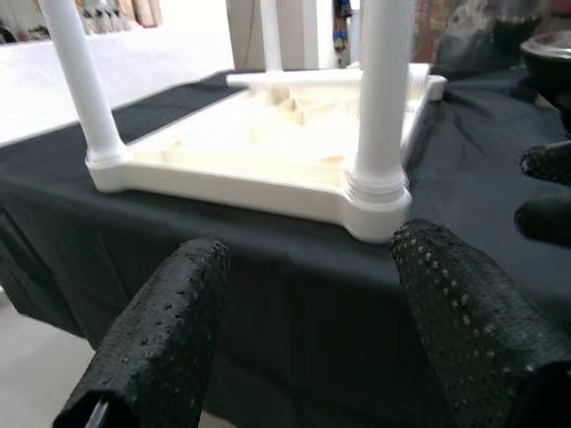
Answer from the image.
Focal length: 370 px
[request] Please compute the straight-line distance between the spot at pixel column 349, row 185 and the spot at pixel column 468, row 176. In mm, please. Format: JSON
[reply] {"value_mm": 139}
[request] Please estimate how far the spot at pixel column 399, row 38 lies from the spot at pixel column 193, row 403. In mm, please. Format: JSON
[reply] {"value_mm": 263}
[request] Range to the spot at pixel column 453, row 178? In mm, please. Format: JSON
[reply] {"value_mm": 370}
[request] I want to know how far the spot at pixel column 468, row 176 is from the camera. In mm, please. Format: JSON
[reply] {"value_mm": 368}
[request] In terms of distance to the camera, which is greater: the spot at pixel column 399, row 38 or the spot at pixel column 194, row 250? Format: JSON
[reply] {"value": "spot at pixel column 399, row 38"}
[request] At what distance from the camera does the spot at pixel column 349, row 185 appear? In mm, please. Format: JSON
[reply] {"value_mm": 322}
